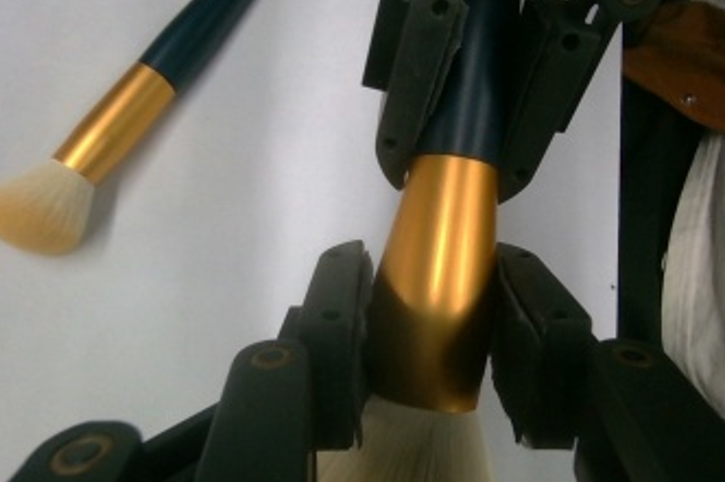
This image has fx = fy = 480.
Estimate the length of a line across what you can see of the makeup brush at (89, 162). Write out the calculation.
Physical size ≈ 11.2 cm
Edges: (6, 240), (228, 34)
Size in the image = √((228 - 6)² + (240 - 34)²) = 303 px
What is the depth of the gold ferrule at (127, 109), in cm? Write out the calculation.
Physical size ≈ 4.5 cm
Edges: (75, 170), (158, 74)
Size in the image = √((158 - 75)² + (170 - 74)²) = 127 px
Distance = focal length × physical size / size in the image = 480 × 4.5 / 127 = 17.0 cm
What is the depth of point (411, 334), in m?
0.076
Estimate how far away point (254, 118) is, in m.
0.191
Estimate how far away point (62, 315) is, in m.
0.168
